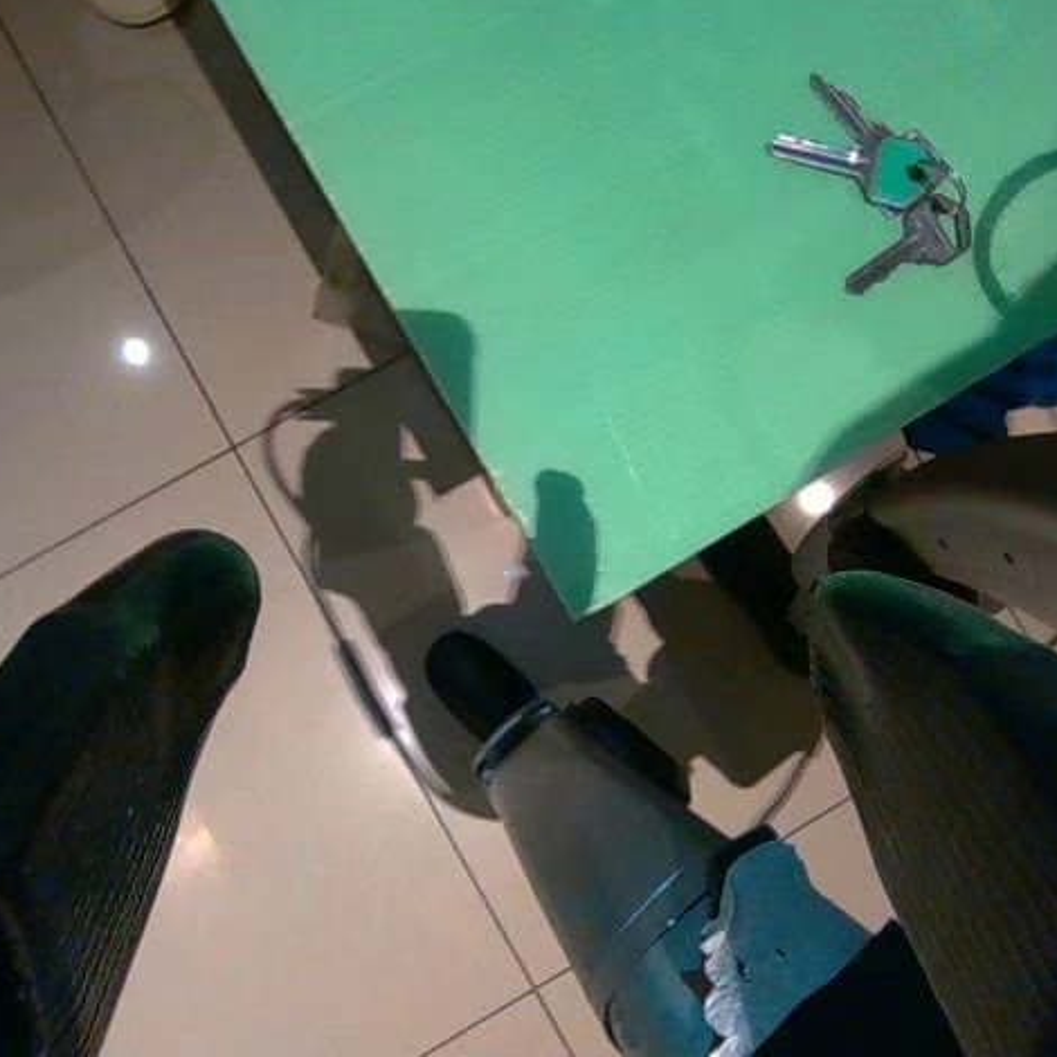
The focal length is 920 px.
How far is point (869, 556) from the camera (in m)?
0.513
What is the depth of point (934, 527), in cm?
44.3
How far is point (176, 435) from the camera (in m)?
0.759
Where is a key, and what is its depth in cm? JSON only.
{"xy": [923, 246], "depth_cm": 27.8}
